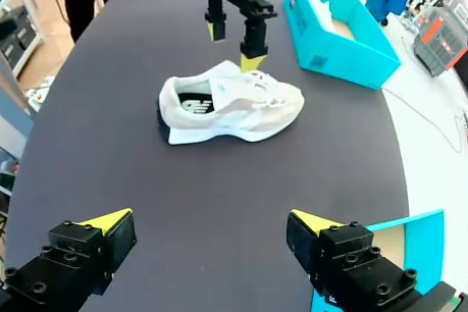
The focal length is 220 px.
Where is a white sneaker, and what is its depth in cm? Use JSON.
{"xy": [249, 106], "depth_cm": 33.4}
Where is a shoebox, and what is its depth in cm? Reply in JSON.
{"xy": [355, 53], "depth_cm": 43.0}
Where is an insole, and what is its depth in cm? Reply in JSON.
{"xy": [194, 103], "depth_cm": 38.7}
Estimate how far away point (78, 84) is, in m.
0.440
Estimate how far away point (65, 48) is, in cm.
147.6
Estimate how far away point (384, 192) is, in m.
0.389
